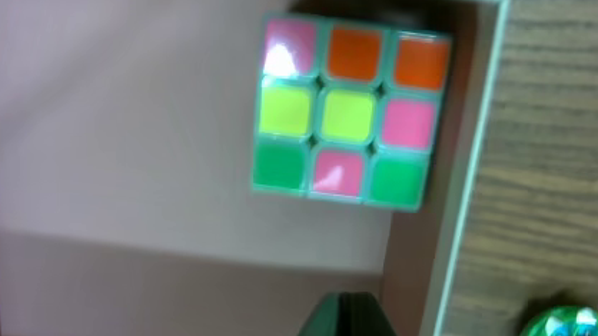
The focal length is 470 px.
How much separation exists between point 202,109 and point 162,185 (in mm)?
41

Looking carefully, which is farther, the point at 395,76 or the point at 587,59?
the point at 587,59

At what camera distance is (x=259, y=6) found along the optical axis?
188 millimetres

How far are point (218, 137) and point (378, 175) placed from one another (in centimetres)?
8.8

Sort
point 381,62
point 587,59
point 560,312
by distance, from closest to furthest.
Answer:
point 381,62, point 587,59, point 560,312

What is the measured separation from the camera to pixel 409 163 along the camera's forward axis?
142 mm

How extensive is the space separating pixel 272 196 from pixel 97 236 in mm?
86

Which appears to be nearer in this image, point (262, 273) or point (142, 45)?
point (142, 45)

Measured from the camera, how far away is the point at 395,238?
0.20m

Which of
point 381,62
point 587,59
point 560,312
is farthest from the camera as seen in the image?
point 560,312

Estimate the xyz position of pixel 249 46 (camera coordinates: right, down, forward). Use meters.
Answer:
(-0.020, -0.051, 0.193)

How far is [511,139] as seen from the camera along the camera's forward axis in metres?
0.20

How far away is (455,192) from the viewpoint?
11.8 cm

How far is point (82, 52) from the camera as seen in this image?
0.658 feet

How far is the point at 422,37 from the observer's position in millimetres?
131

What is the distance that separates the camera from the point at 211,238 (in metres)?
0.22

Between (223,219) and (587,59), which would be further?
(223,219)

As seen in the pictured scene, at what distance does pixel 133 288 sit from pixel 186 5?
0.14 m

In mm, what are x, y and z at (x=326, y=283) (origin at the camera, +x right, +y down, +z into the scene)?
(14, 56, 226)

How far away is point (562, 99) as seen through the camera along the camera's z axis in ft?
0.61

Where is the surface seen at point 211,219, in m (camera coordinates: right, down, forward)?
(-0.040, 0.024, 0.221)

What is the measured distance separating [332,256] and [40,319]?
0.15 metres

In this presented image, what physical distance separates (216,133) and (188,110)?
0.02 m
